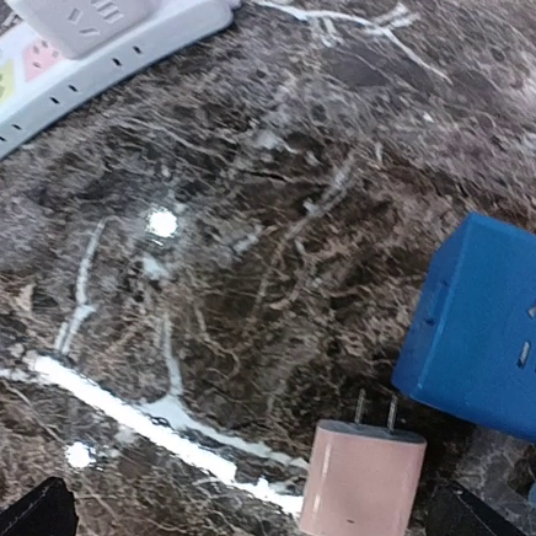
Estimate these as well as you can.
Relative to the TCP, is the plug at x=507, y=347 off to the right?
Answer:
yes
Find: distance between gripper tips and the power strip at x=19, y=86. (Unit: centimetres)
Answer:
around 23.8 cm
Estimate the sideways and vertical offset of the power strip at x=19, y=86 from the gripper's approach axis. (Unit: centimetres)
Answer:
13.3 cm to the left; 11.1 cm up
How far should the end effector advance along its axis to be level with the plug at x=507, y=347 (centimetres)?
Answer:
around 2.4 cm
